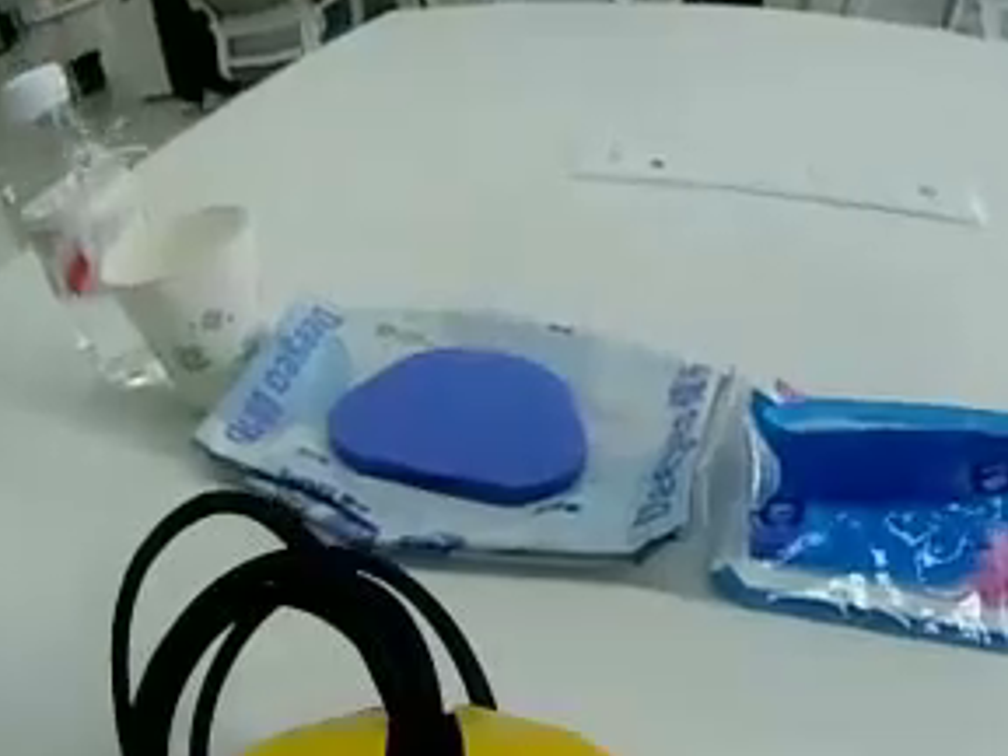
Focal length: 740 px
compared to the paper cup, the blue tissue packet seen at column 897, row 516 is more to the right in this shot.
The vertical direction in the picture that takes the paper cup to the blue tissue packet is down.
